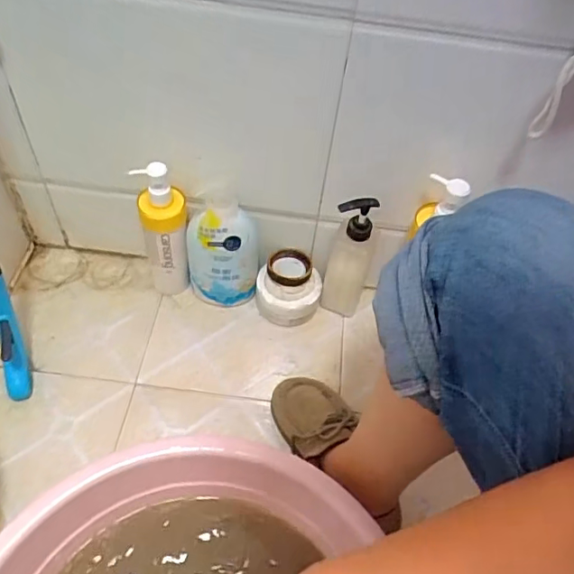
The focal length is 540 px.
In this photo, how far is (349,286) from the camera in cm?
94.3

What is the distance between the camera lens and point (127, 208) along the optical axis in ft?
2.95

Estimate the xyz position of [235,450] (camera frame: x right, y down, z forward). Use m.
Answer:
(-0.054, 0.171, 0.559)

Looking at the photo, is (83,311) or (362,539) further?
(83,311)

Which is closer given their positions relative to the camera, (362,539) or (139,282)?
(362,539)

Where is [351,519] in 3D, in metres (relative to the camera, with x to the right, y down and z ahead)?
(0.063, 0.229, 0.528)

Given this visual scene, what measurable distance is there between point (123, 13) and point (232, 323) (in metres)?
0.48

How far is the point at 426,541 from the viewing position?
0.31 m

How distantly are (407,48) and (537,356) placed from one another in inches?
16.13

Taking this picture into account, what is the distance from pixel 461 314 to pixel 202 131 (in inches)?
27.11

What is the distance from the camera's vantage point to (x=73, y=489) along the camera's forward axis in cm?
52.3

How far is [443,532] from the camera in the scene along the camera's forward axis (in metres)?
0.31

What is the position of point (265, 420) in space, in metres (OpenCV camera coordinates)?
(-0.032, 0.199, 0.803)

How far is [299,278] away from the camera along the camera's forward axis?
87.0cm

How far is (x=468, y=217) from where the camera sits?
385 mm

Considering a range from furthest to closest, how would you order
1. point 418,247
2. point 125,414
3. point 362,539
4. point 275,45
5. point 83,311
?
point 83,311 > point 125,414 > point 275,45 > point 362,539 > point 418,247

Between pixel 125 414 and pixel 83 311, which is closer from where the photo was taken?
pixel 125 414

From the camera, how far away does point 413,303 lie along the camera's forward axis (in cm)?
41.1

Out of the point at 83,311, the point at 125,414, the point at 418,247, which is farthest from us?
the point at 83,311

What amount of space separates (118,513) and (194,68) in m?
0.59

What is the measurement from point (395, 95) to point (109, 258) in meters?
0.57

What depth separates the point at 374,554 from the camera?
0.31m

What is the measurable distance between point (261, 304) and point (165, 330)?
0.16 meters
